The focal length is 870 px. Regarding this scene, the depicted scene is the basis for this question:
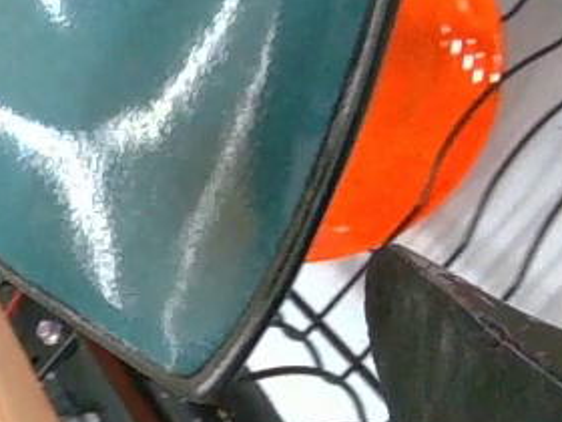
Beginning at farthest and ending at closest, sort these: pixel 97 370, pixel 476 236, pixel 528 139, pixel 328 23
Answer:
1. pixel 97 370
2. pixel 476 236
3. pixel 528 139
4. pixel 328 23

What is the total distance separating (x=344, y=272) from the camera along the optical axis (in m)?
0.374

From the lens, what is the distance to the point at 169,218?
0.488 feet

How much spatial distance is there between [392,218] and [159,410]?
0.514ft

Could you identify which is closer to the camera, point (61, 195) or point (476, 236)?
point (61, 195)

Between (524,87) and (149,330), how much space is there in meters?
0.249

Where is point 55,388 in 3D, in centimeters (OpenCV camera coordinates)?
(-12.3, 9.7, 46.2)

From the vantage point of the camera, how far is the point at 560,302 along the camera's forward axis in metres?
0.329

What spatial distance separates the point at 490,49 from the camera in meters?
0.334

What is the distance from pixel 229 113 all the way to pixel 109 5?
0.111ft

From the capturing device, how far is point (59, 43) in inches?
6.30

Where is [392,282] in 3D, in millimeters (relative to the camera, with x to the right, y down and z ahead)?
(16, 11, 138)

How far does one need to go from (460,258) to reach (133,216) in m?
0.226

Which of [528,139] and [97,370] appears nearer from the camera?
[528,139]

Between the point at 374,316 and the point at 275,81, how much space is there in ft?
0.145

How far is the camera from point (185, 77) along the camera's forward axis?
0.142 metres

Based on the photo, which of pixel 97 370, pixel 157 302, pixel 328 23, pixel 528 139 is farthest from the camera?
pixel 97 370

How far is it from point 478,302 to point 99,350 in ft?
1.171

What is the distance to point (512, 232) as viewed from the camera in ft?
1.144

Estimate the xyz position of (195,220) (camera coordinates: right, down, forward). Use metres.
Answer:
(-0.015, 0.001, 0.145)

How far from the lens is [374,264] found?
14.9 cm

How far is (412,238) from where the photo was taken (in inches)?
14.62
